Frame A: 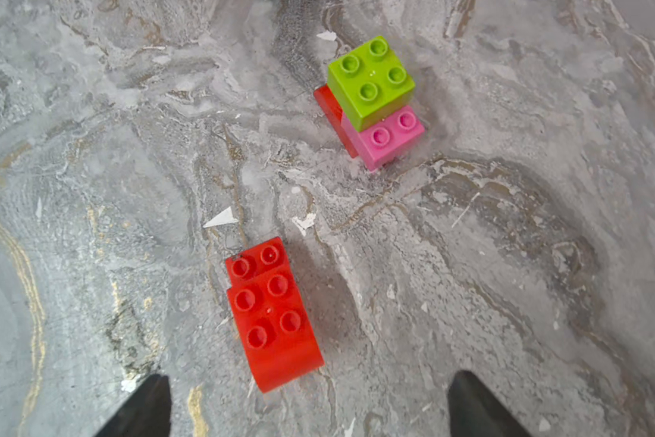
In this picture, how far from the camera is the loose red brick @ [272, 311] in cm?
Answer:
18.6
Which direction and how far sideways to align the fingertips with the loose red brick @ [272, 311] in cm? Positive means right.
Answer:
-2.1
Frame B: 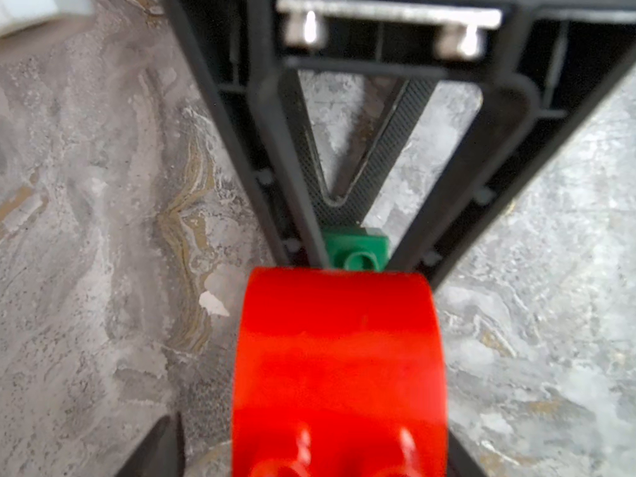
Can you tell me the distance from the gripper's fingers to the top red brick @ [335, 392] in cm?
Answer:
3.3
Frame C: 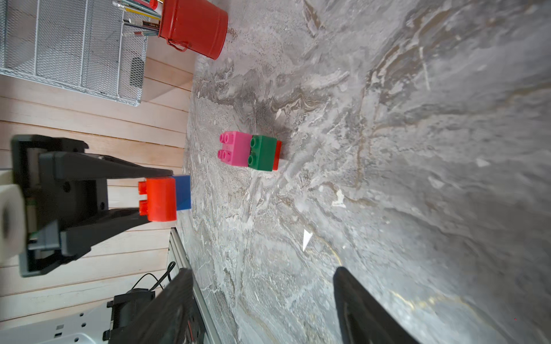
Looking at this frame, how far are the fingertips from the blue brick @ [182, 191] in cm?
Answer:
11.5
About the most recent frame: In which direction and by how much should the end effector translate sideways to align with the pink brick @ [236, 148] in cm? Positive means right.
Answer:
-3.0
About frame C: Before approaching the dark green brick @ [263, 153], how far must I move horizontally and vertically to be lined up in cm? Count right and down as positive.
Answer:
[-0.3, -1.5]
